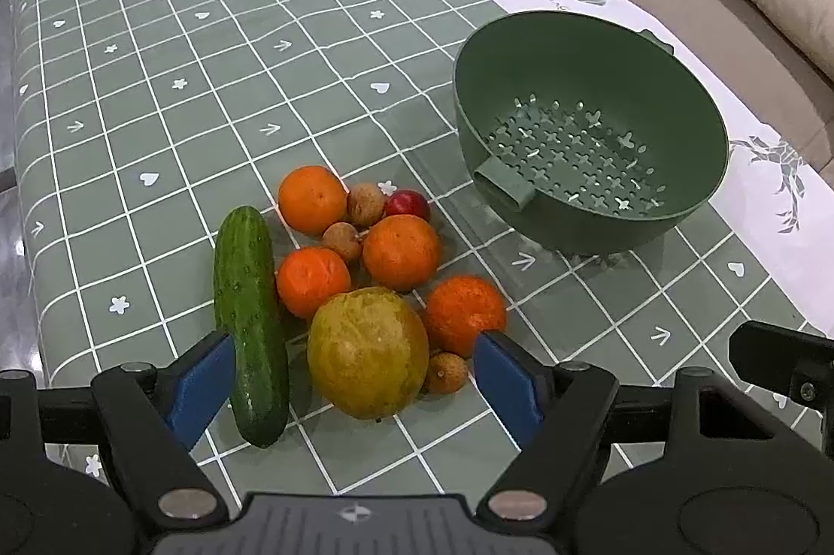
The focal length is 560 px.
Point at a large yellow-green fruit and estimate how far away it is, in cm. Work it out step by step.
Position in the image: (367, 351)
Edges: (355, 290), (381, 419)
Size in pixels = sqrt((381 - 355)^2 + (419 - 290)^2) = 132 px
True size: about 6.7 cm
Depth = focal length * true size / size in pixels = 560 * 6.7 / 132 = 28.4 cm
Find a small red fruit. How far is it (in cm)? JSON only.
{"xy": [407, 203], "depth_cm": 35.4}
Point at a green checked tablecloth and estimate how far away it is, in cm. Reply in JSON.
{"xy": [171, 67], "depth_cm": 47.7}
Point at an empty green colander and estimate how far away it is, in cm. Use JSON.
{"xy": [591, 142], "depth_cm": 41.6}
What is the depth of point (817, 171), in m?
0.43
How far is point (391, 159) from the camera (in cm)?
40.5
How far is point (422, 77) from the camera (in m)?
0.46
